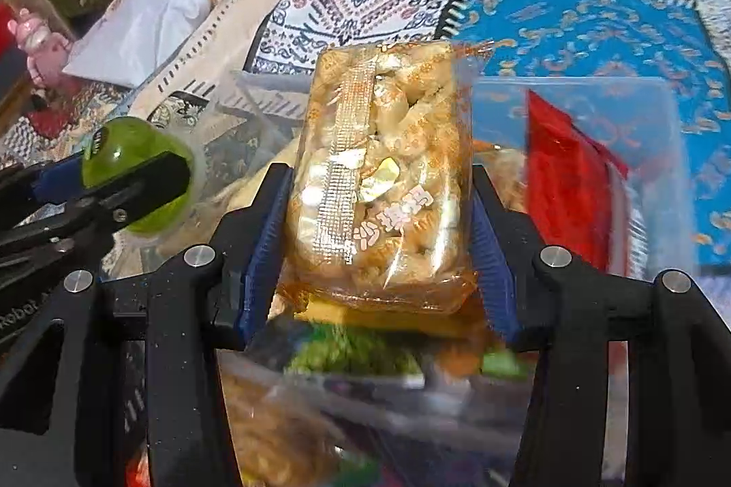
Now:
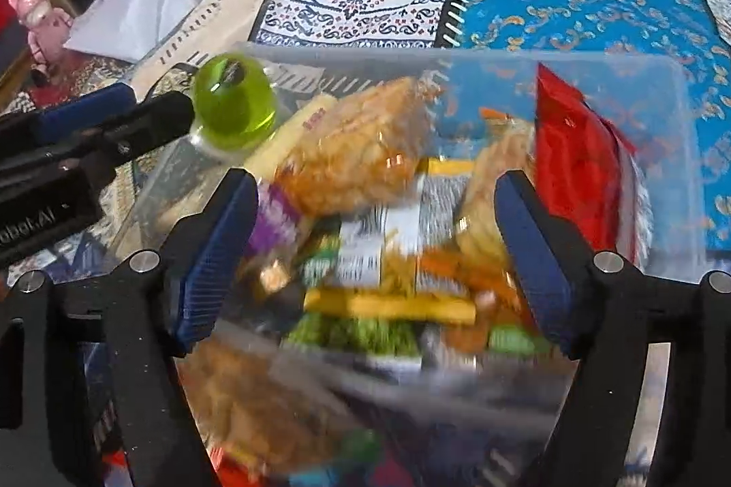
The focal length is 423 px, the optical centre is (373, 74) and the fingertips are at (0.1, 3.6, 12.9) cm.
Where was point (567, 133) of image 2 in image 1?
[558, 158]
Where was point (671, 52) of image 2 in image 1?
[664, 68]
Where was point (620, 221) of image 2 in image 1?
[612, 243]
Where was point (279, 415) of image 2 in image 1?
[278, 439]
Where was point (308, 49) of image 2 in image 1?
[303, 76]
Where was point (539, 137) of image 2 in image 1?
[530, 163]
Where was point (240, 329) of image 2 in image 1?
[240, 356]
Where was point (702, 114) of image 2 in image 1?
[696, 130]
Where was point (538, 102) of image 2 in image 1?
[529, 128]
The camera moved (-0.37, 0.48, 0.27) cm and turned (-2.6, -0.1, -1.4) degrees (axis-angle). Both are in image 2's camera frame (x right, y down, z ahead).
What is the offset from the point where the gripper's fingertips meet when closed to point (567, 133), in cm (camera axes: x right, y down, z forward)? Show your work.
Match in image 1: (558, 158)
Lens distortion: too large to triangulate
Depth by eye ≈ 15.8 cm
Right of the camera ≈ 7.9 cm
Down from the camera ≈ 2.4 cm
Offset = (right, down, depth) - fingertips = (7.9, 2.4, 15.8) - (0.1, 3.6, 12.9) = (7.8, -1.2, 2.9) cm
Between the fingers? no
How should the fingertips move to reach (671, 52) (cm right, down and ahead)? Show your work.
Match in image 1: (664, 68)
Lens distortion: too large to triangulate
Depth by eye ≈ 23.7 cm
Right of the camera ≈ 20.4 cm
Down from the camera ≈ -1.6 cm
Offset = (right, down, depth) - fingertips = (20.4, -1.6, 23.7) - (0.1, 3.6, 12.9) = (20.3, -5.2, 10.8) cm
Between the fingers? no
